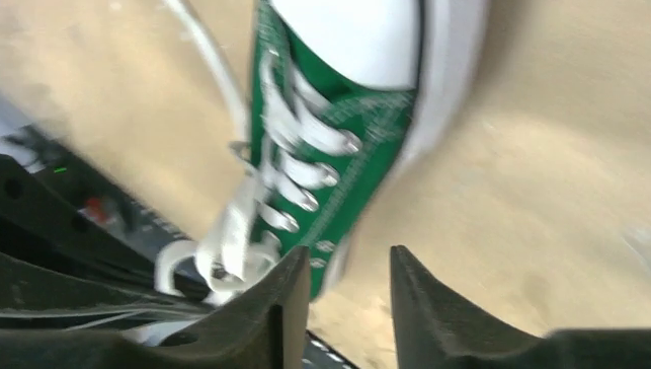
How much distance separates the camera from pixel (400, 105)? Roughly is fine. 15 centimeters
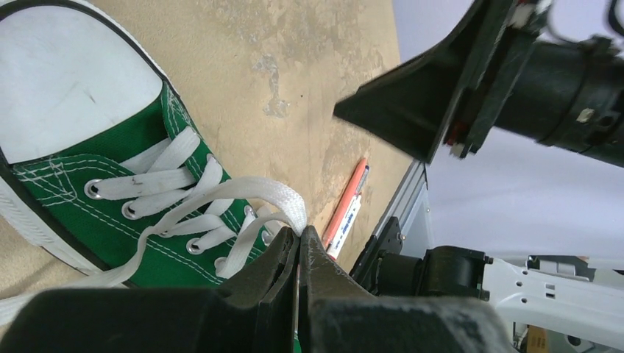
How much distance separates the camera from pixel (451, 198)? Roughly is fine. 68 centimeters
